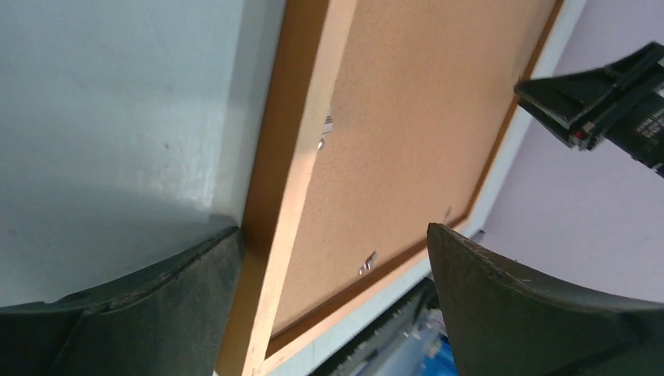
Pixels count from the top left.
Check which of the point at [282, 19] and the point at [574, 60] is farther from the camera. the point at [574, 60]
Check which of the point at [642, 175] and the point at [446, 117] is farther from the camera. the point at [642, 175]
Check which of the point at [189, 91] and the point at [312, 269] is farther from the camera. the point at [312, 269]
